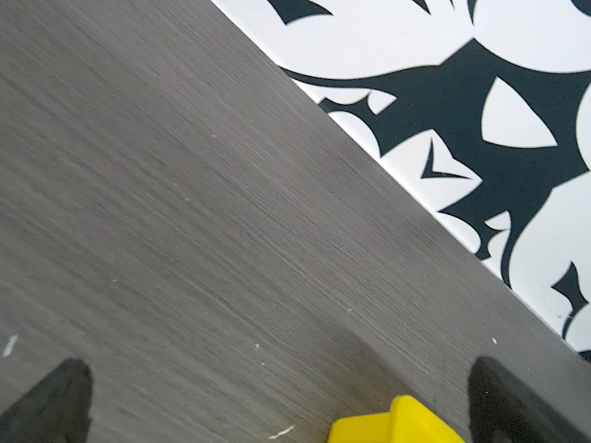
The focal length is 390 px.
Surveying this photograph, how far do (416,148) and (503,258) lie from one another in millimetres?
234

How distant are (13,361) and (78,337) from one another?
0.110ft

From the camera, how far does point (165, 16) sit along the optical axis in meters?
0.385

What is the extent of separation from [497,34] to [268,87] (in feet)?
0.873

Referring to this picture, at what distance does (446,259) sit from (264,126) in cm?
32.3

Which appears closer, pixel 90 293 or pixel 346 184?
pixel 90 293

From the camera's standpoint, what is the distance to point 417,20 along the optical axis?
0.441 m

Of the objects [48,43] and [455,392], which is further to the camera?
[455,392]

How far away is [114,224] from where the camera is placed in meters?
0.276

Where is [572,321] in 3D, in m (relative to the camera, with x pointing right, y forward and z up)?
(0.453, 0.703, -0.146)

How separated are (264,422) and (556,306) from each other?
1.941 ft

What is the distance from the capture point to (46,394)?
3.15 inches

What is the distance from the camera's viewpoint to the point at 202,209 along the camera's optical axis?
330 millimetres

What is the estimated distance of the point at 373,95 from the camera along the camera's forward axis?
51.4 centimetres

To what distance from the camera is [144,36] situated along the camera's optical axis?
0.357 m

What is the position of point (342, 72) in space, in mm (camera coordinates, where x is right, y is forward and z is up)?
(61, 502, 187)

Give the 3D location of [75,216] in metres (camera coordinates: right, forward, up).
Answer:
(-0.151, 0.260, 0.004)

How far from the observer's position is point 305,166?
444 millimetres

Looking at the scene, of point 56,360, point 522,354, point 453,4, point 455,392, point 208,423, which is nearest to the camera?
point 56,360

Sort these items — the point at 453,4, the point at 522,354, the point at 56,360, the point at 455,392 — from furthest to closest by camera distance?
the point at 522,354 > the point at 455,392 > the point at 453,4 > the point at 56,360

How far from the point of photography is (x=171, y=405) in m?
0.262

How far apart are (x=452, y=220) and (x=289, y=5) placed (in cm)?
38.6

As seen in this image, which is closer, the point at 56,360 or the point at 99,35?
the point at 56,360
